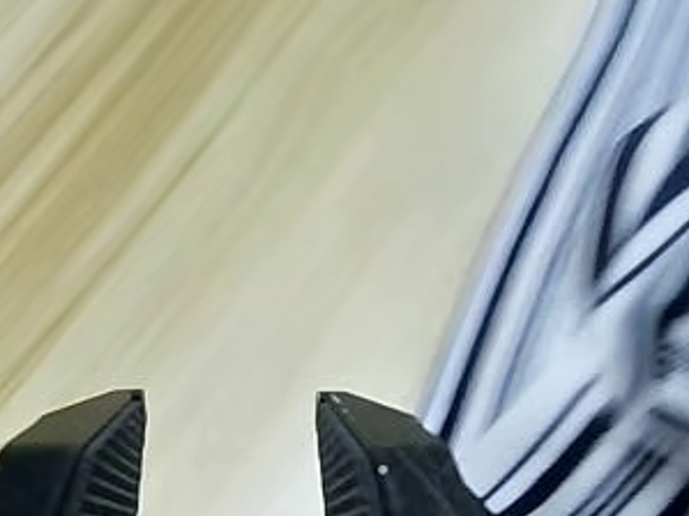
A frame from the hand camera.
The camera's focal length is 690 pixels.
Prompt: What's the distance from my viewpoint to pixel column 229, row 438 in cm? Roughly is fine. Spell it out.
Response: Thirteen centimetres.

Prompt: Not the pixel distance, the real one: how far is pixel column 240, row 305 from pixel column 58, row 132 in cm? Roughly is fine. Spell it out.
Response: Eight centimetres.

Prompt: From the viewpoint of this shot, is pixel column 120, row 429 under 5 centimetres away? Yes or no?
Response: No.

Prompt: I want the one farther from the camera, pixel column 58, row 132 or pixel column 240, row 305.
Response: Pixel column 58, row 132.

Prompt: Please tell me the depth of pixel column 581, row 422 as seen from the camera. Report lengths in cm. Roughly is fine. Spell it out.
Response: Twelve centimetres.

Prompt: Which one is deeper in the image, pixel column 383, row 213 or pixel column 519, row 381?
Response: Pixel column 383, row 213.

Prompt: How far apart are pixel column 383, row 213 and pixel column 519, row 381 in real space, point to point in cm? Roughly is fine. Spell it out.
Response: Five centimetres.

